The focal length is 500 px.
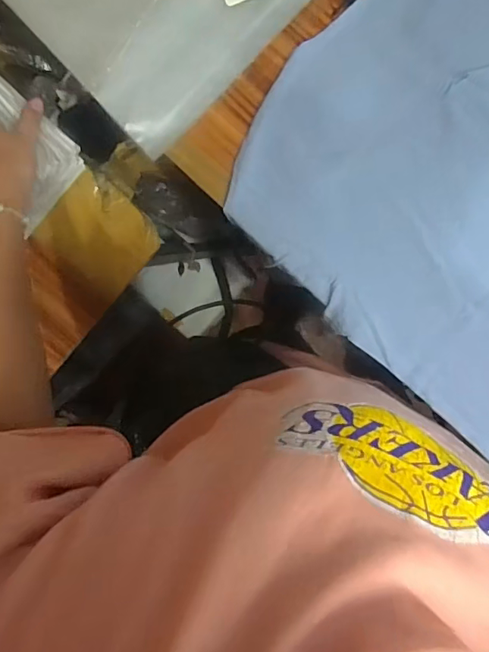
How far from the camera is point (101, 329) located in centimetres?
130.8

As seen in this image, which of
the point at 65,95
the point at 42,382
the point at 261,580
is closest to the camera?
the point at 261,580

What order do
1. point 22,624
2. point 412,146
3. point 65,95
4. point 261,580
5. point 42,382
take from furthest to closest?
point 65,95 → point 412,146 → point 42,382 → point 261,580 → point 22,624

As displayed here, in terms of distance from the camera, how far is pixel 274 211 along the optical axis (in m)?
0.48

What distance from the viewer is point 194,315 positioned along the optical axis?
1.38 meters

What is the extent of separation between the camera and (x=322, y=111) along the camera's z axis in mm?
458

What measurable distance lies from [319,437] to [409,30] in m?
0.41

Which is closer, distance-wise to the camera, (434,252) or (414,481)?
(414,481)

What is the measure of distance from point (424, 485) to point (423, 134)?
0.35m

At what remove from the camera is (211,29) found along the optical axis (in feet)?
1.55

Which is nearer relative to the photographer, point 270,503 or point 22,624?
point 22,624

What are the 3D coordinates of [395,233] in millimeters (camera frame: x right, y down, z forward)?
(143, -89, 466)

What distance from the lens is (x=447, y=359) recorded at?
48.4 cm

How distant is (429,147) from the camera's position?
0.45 m

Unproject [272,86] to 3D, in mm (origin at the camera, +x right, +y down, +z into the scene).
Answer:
(27, -234, 468)

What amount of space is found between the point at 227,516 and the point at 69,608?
0.05 metres

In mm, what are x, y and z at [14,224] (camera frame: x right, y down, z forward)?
(-187, -85, 408)

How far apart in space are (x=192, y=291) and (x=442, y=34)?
3.273 ft

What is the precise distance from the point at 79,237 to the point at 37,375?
182 mm

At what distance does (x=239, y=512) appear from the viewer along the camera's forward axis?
6.86 inches

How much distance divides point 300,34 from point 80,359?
1.03 m

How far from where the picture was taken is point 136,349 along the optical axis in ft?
4.40

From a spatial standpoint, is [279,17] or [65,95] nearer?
[279,17]
